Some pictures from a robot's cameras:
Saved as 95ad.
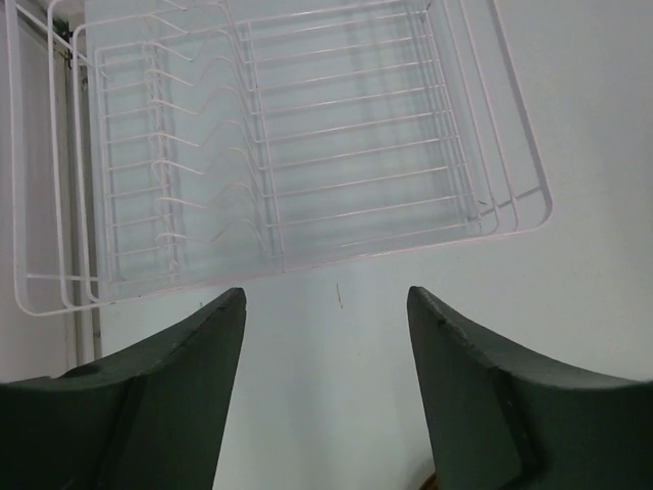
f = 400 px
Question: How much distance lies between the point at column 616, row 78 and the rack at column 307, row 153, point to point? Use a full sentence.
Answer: The distance of the point at column 616, row 78 from the rack at column 307, row 153 is about 33.0 centimeters.

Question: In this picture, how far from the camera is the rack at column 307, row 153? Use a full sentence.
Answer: The depth of the rack at column 307, row 153 is 40.5 centimeters.

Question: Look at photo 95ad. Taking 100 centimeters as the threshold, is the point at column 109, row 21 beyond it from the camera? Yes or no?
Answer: no

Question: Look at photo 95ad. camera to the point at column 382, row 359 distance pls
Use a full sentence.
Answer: The z-distance from the camera to the point at column 382, row 359 is 37.0 centimeters.

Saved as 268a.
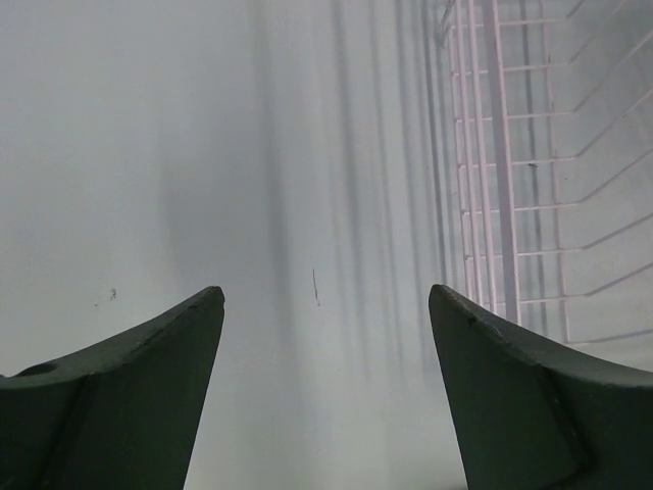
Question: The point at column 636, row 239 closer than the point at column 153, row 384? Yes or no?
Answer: no

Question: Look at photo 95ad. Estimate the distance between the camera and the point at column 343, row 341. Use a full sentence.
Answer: Seen from the camera, the point at column 343, row 341 lies at a depth of 37.4 centimeters.

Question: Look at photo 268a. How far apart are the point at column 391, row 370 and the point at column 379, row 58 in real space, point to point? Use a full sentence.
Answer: The straight-line distance between the point at column 391, row 370 and the point at column 379, row 58 is 20.5 centimeters.

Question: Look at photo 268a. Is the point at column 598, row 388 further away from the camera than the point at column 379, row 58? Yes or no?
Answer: no

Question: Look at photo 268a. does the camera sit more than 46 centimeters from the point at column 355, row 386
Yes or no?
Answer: no

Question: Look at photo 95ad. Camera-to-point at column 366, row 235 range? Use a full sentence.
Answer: From the lens, the point at column 366, row 235 is about 38.8 centimeters away.

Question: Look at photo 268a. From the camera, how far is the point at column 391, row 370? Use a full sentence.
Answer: Judging by eye, the point at column 391, row 370 is 26.3 centimeters from the camera.

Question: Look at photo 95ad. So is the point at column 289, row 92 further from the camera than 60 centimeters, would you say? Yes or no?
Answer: no

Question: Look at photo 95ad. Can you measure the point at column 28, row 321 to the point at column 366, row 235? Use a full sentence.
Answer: Taking depth into account, the point at column 28, row 321 and the point at column 366, row 235 are 34.3 centimeters apart.

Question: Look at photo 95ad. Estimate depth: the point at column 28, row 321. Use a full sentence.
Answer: Relative to the camera, the point at column 28, row 321 sits at a depth of 38.5 centimeters.

